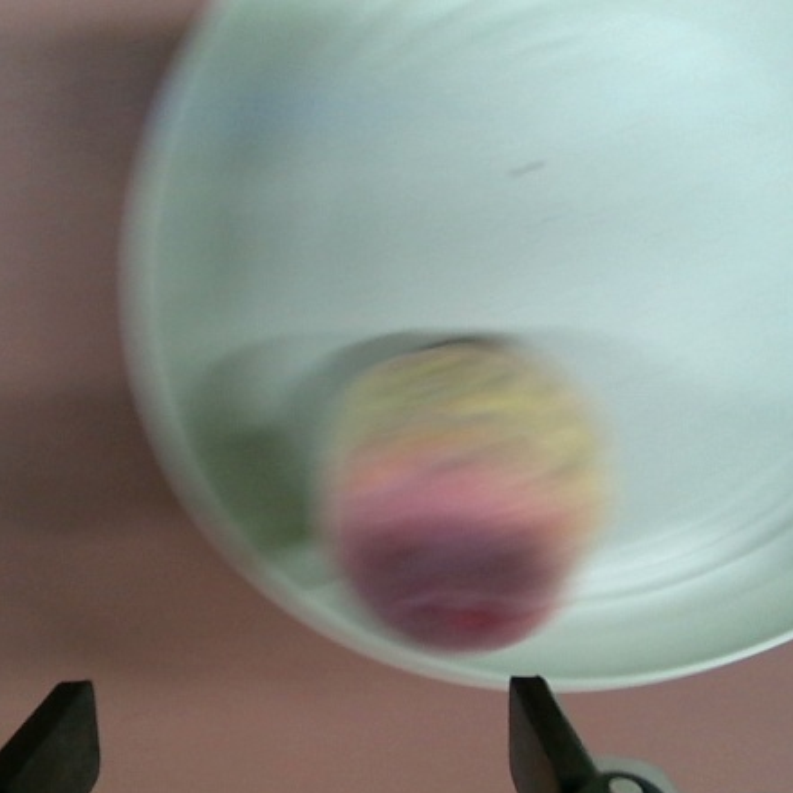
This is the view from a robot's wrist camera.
What's the straight-line gap from fingertip to the peach near (463, 497)? [millimeters]

approx 59 millimeters

